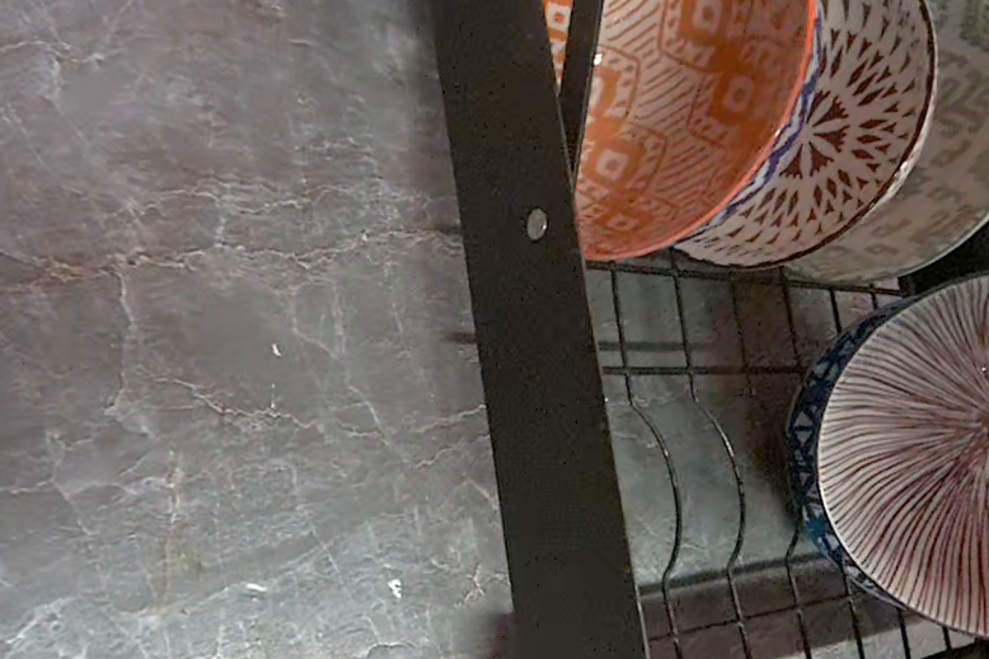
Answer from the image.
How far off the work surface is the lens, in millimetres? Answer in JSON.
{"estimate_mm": 237}
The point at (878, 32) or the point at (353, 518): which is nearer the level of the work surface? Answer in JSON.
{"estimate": "point at (353, 518)"}
